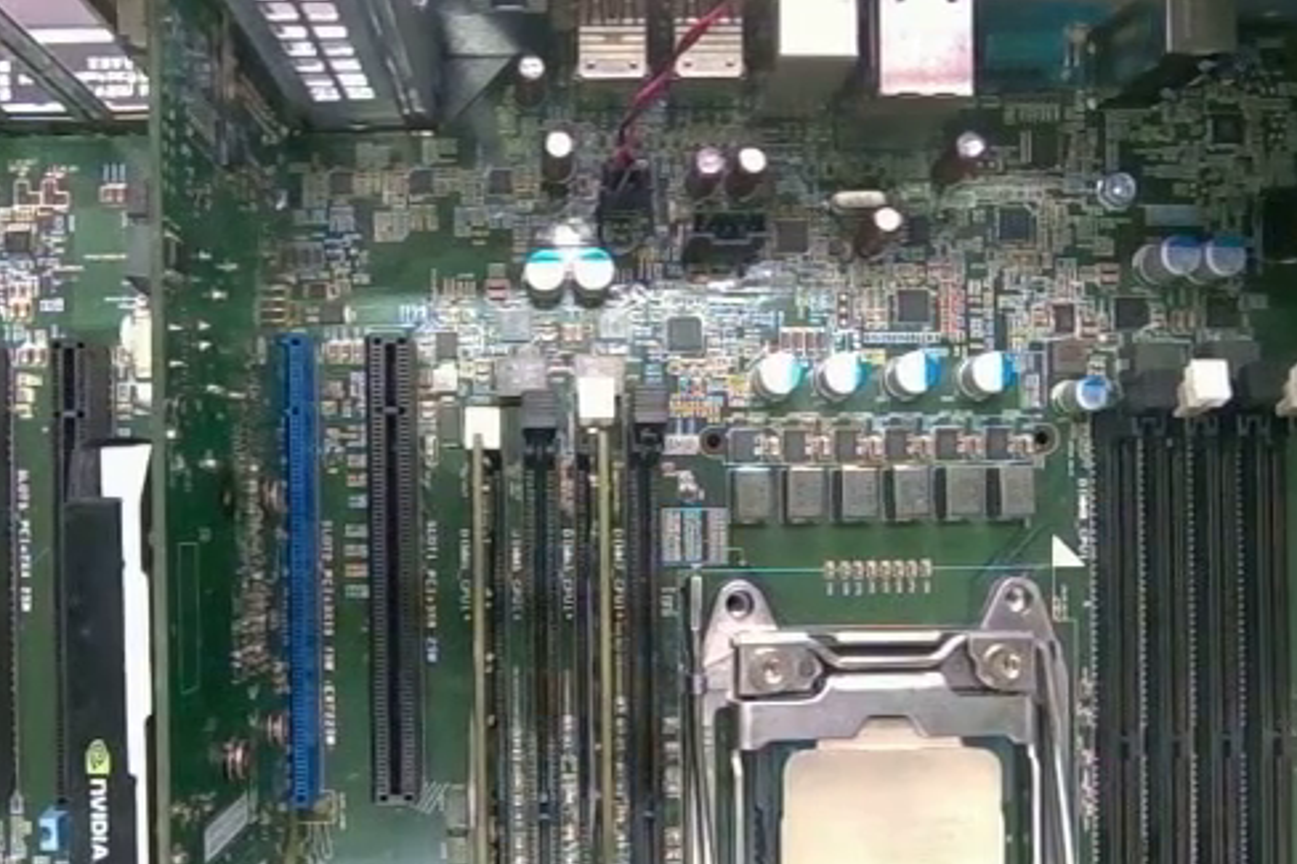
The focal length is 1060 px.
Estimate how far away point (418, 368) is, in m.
0.209
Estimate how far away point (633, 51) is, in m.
0.195
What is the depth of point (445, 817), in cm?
20.9
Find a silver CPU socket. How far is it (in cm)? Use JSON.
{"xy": [883, 822], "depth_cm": 20.3}
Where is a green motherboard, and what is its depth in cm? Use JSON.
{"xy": [923, 317], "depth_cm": 21.0}
